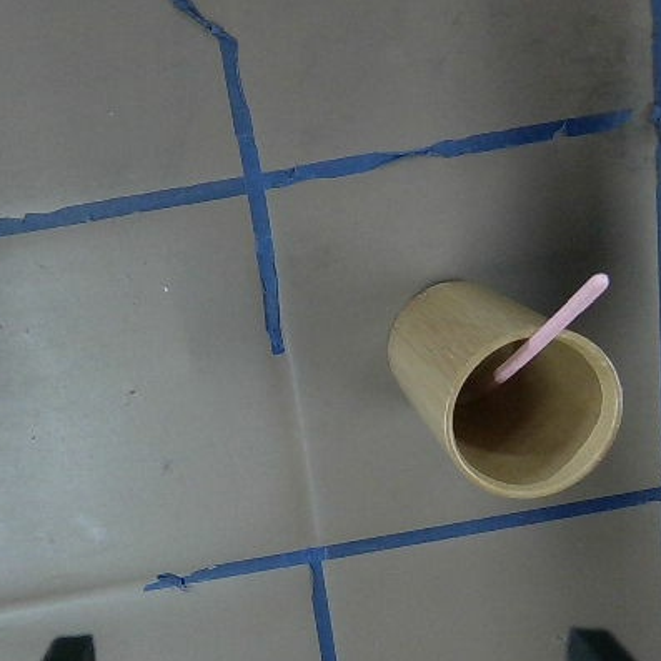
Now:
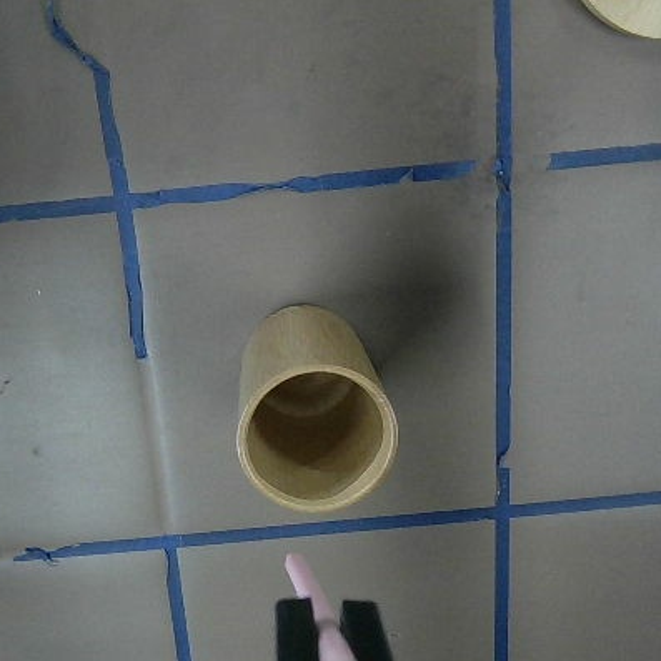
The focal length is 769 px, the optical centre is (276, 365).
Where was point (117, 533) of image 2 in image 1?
[256, 550]
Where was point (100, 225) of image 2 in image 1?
[230, 210]
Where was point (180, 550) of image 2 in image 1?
[326, 563]
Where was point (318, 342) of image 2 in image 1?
[509, 309]
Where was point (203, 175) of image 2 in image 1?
[341, 147]
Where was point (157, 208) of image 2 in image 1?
[291, 187]
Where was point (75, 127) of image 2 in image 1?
[201, 104]
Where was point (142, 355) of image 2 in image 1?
[279, 350]
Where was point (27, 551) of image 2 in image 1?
[159, 579]
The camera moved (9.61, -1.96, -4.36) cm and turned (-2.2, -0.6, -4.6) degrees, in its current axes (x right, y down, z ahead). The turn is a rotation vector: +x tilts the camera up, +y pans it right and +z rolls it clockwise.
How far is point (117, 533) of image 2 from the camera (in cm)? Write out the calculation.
Same point in image 1: (256, 550)
Lens distortion: small
With the camera's turn undone = (256, 550) rotated by (2.2, 0.6, 4.6) degrees = (251, 517)
Parallax in x = 251 - 117 = 134 px
Pixels from centre = 251 - 276 = -25 px
Depth = (focal length * move right - pixels from centre * move ahead) / parallax = (769 * 9.61 - (-25) * (-4.36)) / 134 = (7390.09 - 109) / 134 = 7281.09 / 134 = 54.3 cm
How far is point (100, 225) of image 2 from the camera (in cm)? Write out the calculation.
Same point in image 1: (230, 210)
Lens distortion: small
With the camera's turn undone = (230, 210) rotated by (2.2, 0.6, 4.6) degrees = (252, 176)
Parallax in x = 252 - 100 = 152 px
Pixels from centre = 252 - 276 = -24 px
Depth = (focal length * move right - pixels from centre * move ahead) / parallax = (769 * 9.61 - (-24) * (-4.36)) / 152 = (7390.09 - 104.64) / 152 = 7285.45 / 152 = 47.9 cm
